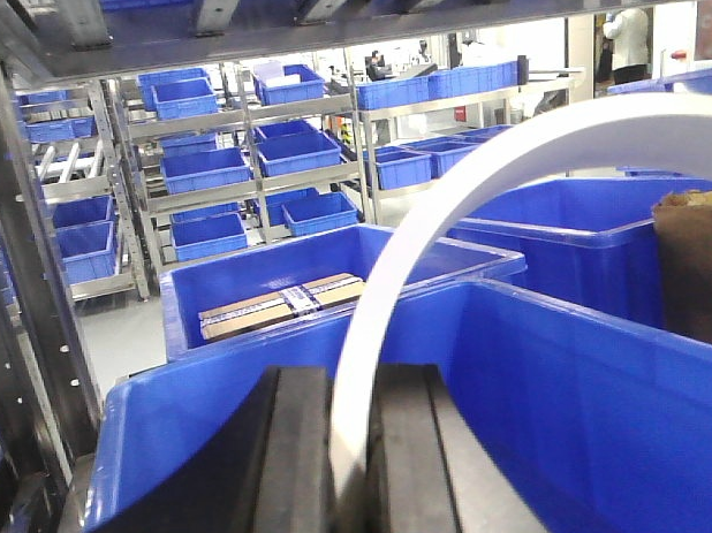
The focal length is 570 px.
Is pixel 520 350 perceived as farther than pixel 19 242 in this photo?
No

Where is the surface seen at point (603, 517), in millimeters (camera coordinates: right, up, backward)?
(181, -184, -433)

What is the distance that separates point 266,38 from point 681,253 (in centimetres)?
60.1

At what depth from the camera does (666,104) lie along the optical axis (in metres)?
0.122

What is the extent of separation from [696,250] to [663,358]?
1.090 ft

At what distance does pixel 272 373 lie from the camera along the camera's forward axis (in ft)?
0.341

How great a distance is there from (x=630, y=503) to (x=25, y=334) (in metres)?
0.701

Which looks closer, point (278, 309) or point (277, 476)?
point (277, 476)

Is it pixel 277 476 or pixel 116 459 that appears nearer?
pixel 277 476

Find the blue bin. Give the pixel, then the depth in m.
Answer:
[583,370], 0.432 m

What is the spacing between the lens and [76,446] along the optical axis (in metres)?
0.785

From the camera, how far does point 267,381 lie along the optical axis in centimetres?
10.2

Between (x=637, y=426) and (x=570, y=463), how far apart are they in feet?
0.302

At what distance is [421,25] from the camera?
852 millimetres

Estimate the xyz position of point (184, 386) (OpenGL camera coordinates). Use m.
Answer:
(-0.143, -0.100, -0.477)

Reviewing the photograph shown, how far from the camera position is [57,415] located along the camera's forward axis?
0.764 meters

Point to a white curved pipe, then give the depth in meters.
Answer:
(469, 179), 0.117 meters

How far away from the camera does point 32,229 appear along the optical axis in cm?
69.7

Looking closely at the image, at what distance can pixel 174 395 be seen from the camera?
47.3 centimetres
